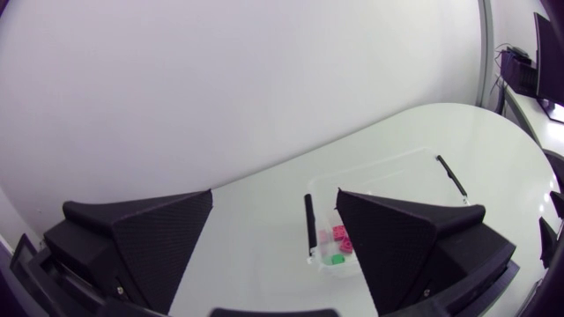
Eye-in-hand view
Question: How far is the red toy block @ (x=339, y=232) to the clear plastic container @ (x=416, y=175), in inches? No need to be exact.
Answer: Measured in 3D, the distance from the red toy block @ (x=339, y=232) to the clear plastic container @ (x=416, y=175) is 9 inches.

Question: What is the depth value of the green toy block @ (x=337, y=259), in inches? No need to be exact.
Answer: From the viewpoint of this photo, the green toy block @ (x=337, y=259) is 14 inches away.

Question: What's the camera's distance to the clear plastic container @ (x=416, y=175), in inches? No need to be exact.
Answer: The camera is separated from the clear plastic container @ (x=416, y=175) by 14 inches.

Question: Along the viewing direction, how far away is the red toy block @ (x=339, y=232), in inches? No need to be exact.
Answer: The red toy block @ (x=339, y=232) is at a depth of 16 inches.

